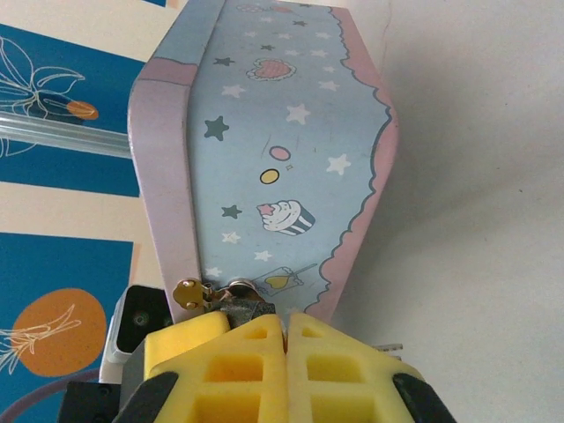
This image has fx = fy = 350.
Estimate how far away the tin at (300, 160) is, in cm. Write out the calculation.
Physical size ~ 7.2 cm
Opposite edges: (133, 161), (393, 160)
Size in the image = sqrt((393 - 133)**2 + (161 - 160)**2) = 260 px
Depth = focal length * physical size / size in the image = 350 * 7.2 / 260 = 9.7 cm
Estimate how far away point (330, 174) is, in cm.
10.0
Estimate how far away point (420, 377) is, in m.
0.06
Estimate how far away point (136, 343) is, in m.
0.19
